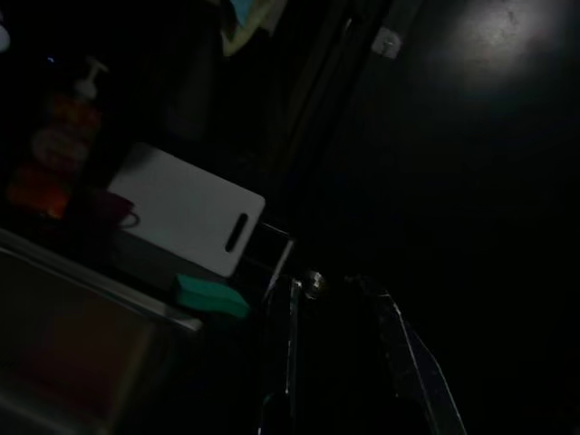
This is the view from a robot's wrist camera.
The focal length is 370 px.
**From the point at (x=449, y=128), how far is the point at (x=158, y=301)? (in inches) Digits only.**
27.7

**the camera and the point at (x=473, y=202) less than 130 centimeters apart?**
yes

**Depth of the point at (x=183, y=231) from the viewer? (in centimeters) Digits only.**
73.1

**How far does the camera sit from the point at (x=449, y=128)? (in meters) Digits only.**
0.824

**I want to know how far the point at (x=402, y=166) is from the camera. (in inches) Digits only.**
32.3

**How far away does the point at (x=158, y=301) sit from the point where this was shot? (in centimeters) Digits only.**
50.9

